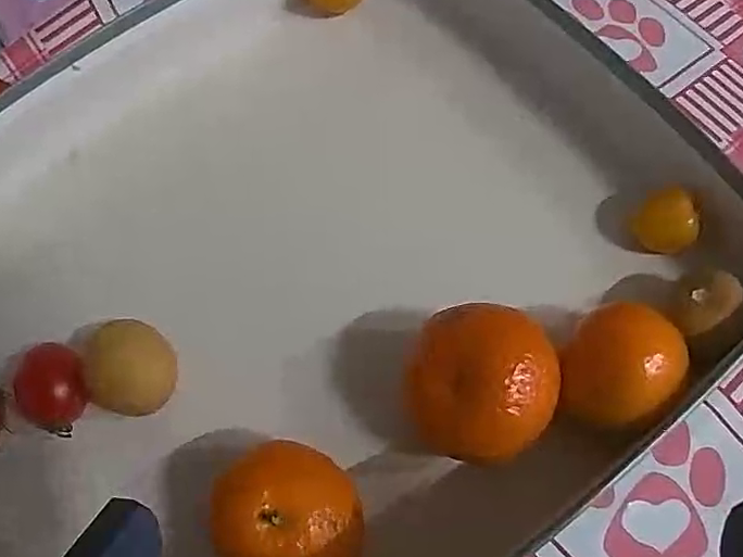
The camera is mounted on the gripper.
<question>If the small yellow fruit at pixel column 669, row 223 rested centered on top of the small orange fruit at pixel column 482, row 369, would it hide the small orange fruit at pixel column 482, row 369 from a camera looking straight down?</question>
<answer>no</answer>
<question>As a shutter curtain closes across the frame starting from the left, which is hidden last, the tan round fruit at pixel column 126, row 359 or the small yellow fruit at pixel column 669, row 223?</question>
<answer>the small yellow fruit</answer>
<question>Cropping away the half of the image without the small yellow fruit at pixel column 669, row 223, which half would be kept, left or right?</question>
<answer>right</answer>
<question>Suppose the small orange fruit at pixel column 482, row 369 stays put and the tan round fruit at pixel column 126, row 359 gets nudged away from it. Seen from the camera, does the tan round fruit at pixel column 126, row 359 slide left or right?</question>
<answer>left</answer>
